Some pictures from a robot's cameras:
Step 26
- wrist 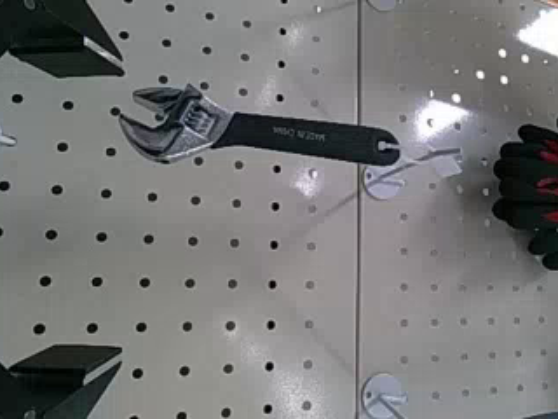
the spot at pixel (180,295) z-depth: 26.2cm
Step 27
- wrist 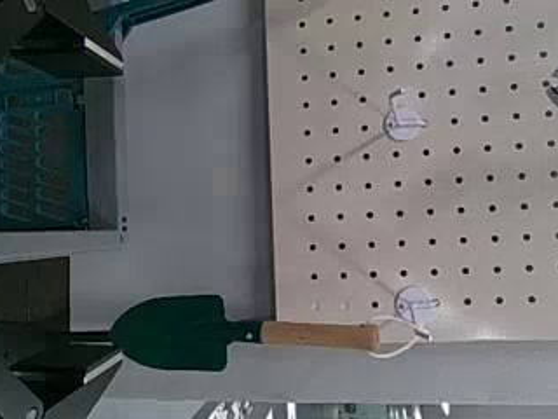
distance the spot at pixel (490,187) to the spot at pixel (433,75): 12.4cm
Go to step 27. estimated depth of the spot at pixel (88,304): 46.1cm
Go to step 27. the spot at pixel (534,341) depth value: 36.0cm
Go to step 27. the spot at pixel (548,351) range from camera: 35.7cm
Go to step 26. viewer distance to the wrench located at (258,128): 20.0cm
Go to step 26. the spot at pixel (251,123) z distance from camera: 20.0cm
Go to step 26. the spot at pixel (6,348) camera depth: 23.5cm
